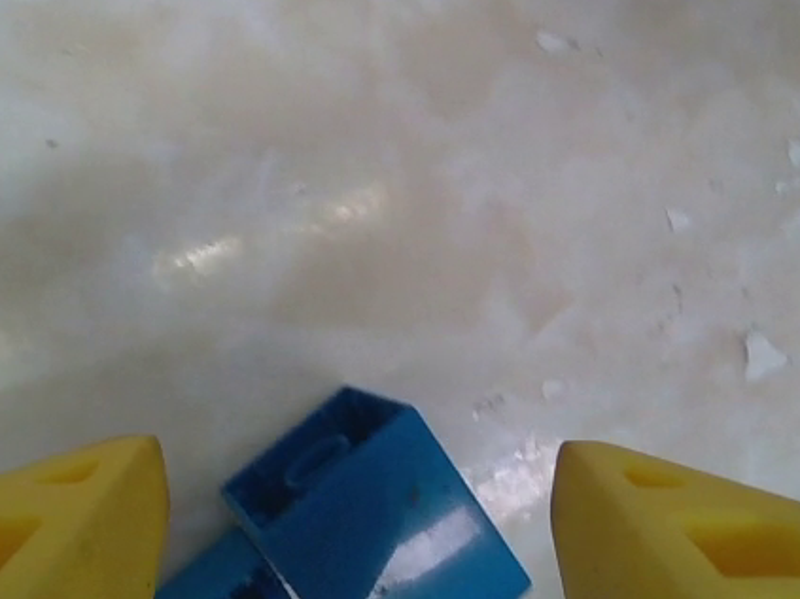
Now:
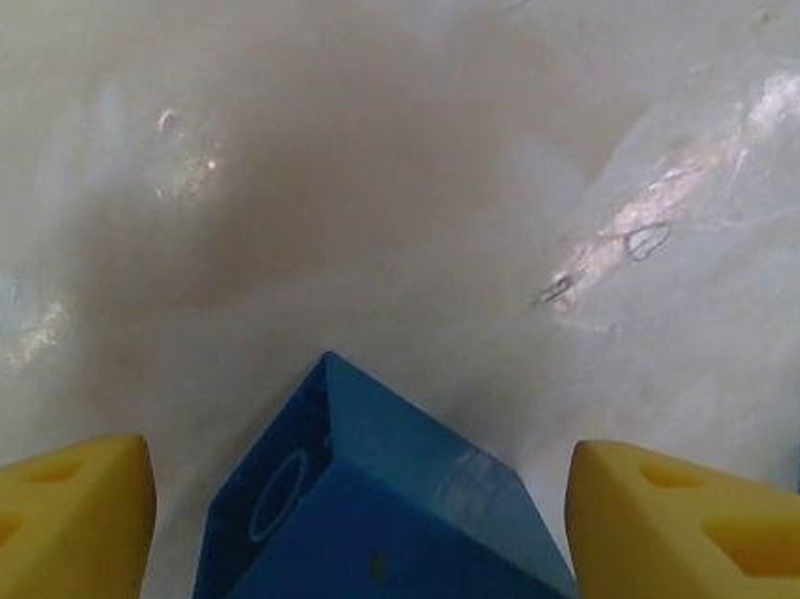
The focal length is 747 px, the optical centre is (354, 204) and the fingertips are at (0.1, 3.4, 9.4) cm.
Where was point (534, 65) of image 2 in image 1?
[518, 248]
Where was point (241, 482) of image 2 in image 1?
[267, 458]
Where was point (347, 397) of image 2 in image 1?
[373, 407]
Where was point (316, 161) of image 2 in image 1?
[378, 255]
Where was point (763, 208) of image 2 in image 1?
[620, 395]
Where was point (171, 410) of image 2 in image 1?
[212, 399]
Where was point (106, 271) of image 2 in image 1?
[215, 273]
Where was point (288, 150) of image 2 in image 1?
[364, 240]
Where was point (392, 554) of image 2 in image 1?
[422, 487]
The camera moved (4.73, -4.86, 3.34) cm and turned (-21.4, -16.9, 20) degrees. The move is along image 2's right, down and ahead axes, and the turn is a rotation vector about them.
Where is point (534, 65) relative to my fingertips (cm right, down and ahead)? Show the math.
Match in image 1: (518, 248)
Lens distortion: small
Corrected for the turn = (518, 248) rotated by (21.4, 16.9, -20) degrees = (744, -165)
Parallax in y = -165 - 65 = -230 px
Pixels from centre = -165 - 204 = -369 px
Depth = (focal length * move down - pixels from centre * move ahead) / parallax = (747 * (-4.86) - (-369) * 3.34) / (-230) = (-3630.42 - (-1232.46)) / (-230) = -2397.96 / (-230) = 10.4 cm
Right of the camera = (x - centre x) * depth / focal length = (534 - 354) * 10.4 / 747 = 2.5 cm
Down from the camera = (y - centre y) * depth / focal length = (65 - 204) * 10.4 / 747 = -1.9 cm
From the fingertips = (right, down, depth) - fingertips = (2.5, -1.9, 10.4) - (0.1, 3.4, 9.4) = (2.4, -5.3, 1.0) cm
Between the fingers? no
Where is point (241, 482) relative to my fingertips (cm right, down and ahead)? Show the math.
Match in image 1: (267, 458)
Lens distortion: small
Corrected for the turn = (267, 458) rotated by (21.4, 16.9, -20) degrees = (528, 151)
Parallax in y = 151 - 482 = -331 px
Pixels from centre = 151 - 204 = -53 px
Depth = (focal length * move down - pixels from centre * move ahead) / parallax = (747 * (-4.86) - (-53) * 3.34) / (-331) = (-3630.42 - (-177.02)) / (-331) = -3453.4 / (-331) = 10.4 cm
Right of the camera = (x - centre x) * depth / focal length = (241 - 354) * 10.4 / 747 = -1.6 cm
Down from the camera = (y - centre y) * depth / focal length = (482 - 204) * 10.4 / 747 = 3.9 cm
From the fingertips = (right, down, depth) - fingertips = (-1.6, 3.9, 10.4) - (0.1, 3.4, 9.4) = (-1.7, 0.5, 1.0) cm
Between the fingers? maybe
